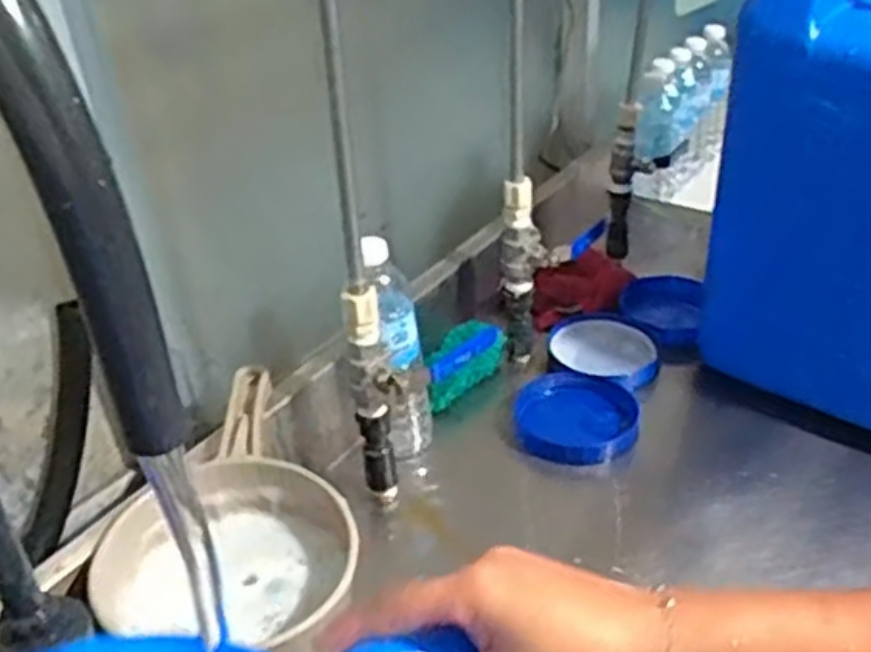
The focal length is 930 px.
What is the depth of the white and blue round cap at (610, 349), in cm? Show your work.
Opposite edges: (549, 334), (658, 366)
Actual size: about 12.2 cm
Size in the image = sqrt((658 - 549)^2 + (366 - 334)^2) = 114 px
Depth = focal length * actual size / size in the image = 930 * 12.2 / 114 = 99.5 cm
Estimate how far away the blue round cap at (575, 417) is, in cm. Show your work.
Opposite edges: (510, 417), (640, 416)
Actual size: about 12.6 cm
Size in the image = sqrt((640 - 510)^2 + (417 - 416)^2) = 130 px
Depth = focal length * actual size / size in the image = 930 * 12.6 / 130 = 90.1 cm
